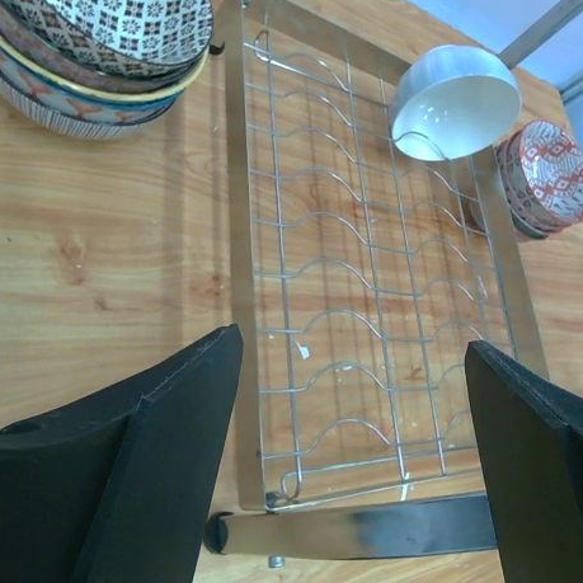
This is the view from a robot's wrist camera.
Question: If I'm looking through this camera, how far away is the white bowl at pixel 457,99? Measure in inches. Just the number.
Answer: 17

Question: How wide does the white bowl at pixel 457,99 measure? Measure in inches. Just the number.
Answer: 5

